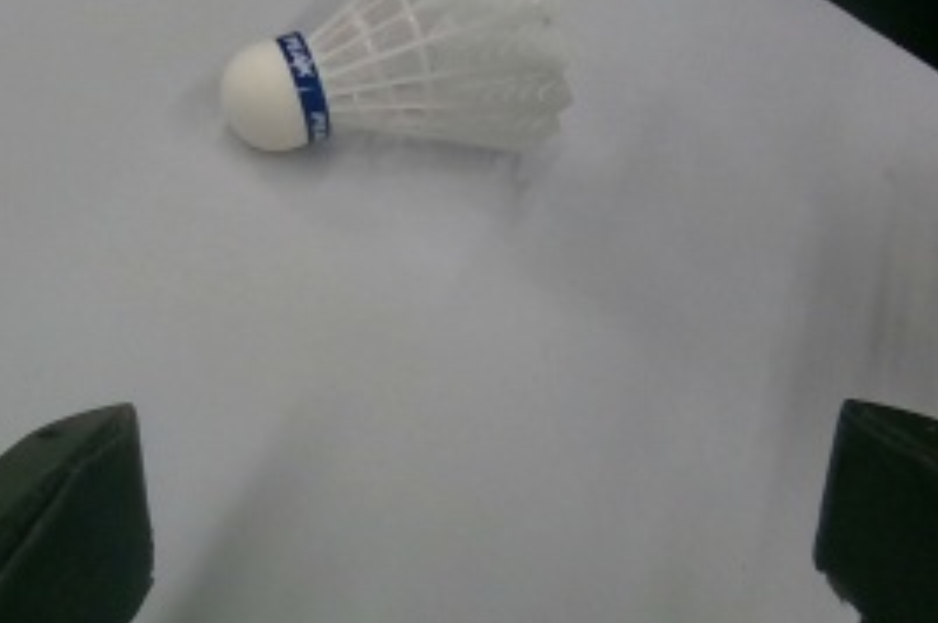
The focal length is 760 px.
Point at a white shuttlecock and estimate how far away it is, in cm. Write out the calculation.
Position in the image: (435, 64)
Endpoints: (232, 59), (565, 59)
Span in pixels = 565 − 232 = 333 px
Real span ≈ 7.8 cm
Distance = focal length × real span ÷ span in pixels = 760 × 7.8 ÷ 333 = 17.8 cm
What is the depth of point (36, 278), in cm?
16.4
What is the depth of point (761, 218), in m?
0.24
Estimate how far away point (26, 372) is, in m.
0.15
